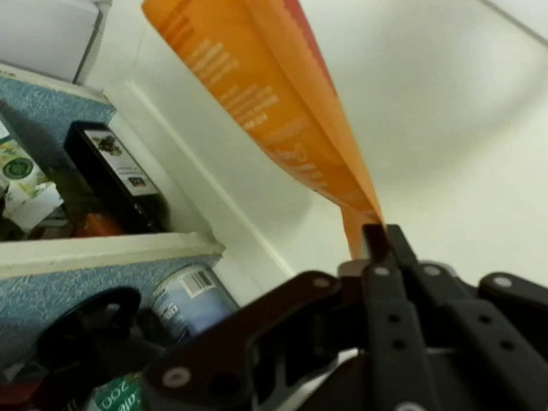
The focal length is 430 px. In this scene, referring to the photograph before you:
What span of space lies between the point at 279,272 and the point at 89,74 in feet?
1.509

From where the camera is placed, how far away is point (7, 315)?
388 mm

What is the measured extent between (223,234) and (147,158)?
0.181 metres

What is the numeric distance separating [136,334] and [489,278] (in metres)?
0.523

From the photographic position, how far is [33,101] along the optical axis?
0.603m

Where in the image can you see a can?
(192, 303)

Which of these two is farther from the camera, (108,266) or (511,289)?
(108,266)

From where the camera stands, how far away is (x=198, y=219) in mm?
596

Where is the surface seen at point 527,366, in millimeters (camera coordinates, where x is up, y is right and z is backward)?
(-30, 47, -78)

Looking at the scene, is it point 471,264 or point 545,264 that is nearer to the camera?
point 545,264

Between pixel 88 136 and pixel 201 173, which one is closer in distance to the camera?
pixel 201 173

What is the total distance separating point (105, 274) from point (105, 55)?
0.377 m

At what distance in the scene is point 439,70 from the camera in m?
0.345

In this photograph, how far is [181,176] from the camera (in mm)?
600

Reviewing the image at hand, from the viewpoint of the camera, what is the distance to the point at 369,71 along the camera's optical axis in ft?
1.264

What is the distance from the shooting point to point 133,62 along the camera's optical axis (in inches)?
24.22

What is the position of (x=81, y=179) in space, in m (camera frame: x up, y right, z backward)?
(0.043, -0.313, -0.724)

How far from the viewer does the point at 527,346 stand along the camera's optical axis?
0.085m

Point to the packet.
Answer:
[280,106]
